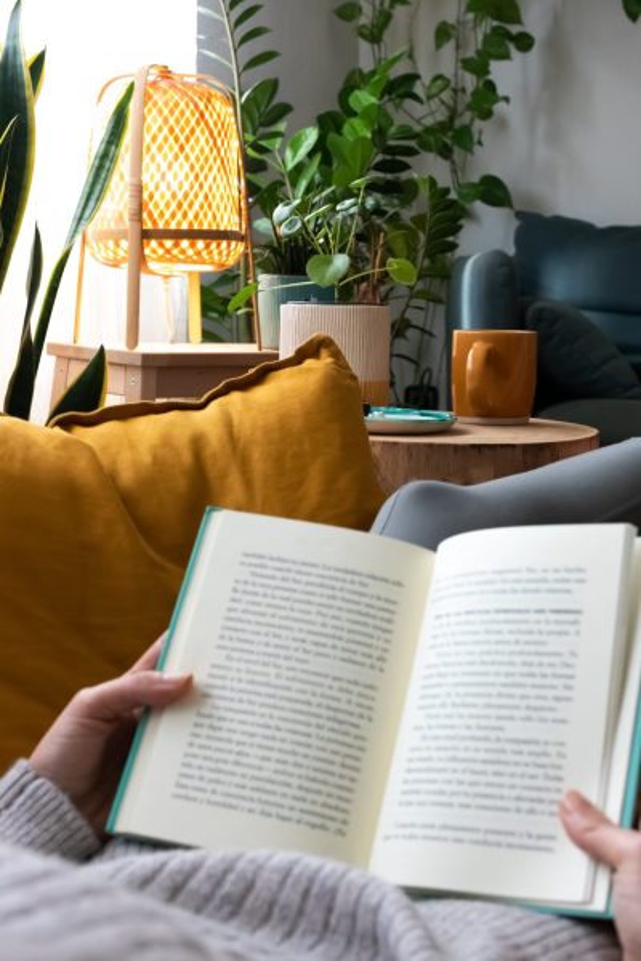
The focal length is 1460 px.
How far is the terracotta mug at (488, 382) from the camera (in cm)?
204.7
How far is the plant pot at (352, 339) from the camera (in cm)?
203.1
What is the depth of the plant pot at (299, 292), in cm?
286.1
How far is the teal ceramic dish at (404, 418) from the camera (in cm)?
186.2
